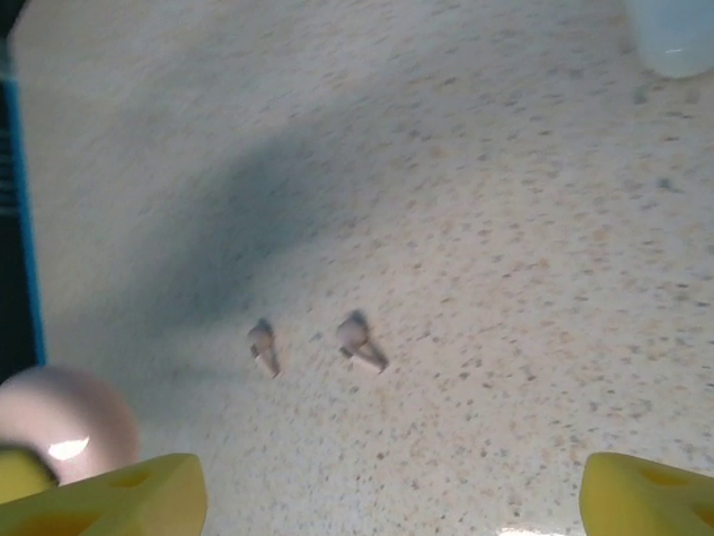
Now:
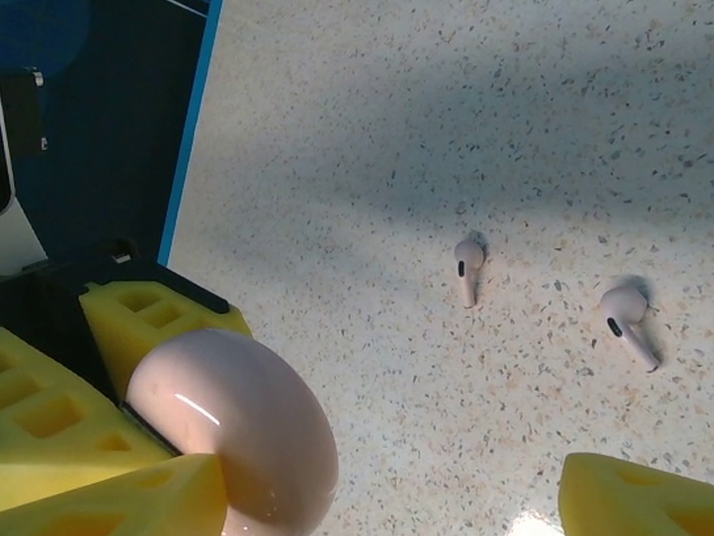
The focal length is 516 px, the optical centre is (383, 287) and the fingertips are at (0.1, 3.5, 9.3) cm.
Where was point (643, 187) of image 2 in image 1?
[336, 249]
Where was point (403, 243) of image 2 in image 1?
[221, 346]
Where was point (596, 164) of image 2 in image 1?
[307, 243]
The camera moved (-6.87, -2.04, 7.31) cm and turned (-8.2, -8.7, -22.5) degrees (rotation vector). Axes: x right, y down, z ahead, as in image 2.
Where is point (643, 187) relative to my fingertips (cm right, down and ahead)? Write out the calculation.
Match in image 1: (336, 249)
Lens distortion: small
Corrected for the turn = (336, 249) rotated by (8.2, 8.7, 22.5) degrees = (446, 175)
Disparity in x = 446 − 643 = -197 px
Pixels from centre = 446 − 383 = 63 px
Depth = (focal length × move right − pixels from centre × move ahead) ÷ disparity = (516 × (-6.87) − 63 × 7.31) ÷ (-197) = (-3544.92 − 460.53) ÷ (-197) = -4005.45 ÷ (-197) = 20.3 cm
Right of the camera = (x − centre x) × depth ÷ focal length = (643 − 383) × 20.3 ÷ 516 = 10.2 cm
Down from the camera = (y − centre y) × depth ÷ focal length = (187 − 287) × 20.3 ÷ 516 = -3.9 cm
Offset = (right, down, depth) − fingertips = (10.2, -3.9, 20.3) − (0.1, 3.5, 9.3) = (10.1, -7.4, 11.0) cm
Between the fingers? no
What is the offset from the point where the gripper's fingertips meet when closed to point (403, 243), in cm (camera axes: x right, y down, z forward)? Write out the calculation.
Match in image 1: (221, 346)
Lens distortion: small
Corrected for the turn = (221, 346) rotated by (8.2, 8.7, 22.5) degrees = (306, 224)
Disparity in x = 306 − 403 = -97 px
Pixels from centre = 306 − 383 = -77 px
Depth = (focal length × move right − pixels from centre × move ahead) ÷ disparity = (516 × (-6.87) − (-77) × 7.31) ÷ (-97) = (-3544.92 − (-562.87)) ÷ (-97) = -2982.05 ÷ (-97) = 30.7 cm
Right of the camera = (x − centre x) × depth ÷ focal length = (403 − 383) × 30.7 ÷ 516 = 1.2 cm
Down from the camera = (y − centre y) × depth ÷ focal length = (243 − 287) × 30.7 ÷ 516 = -2.6 cm
Offset = (right, down, depth) − fingertips = (1.2, -2.6, 30.7) − (0.1, 3.5, 9.3) = (1.1, -6.1, 21.4) cm
Between the fingers? no
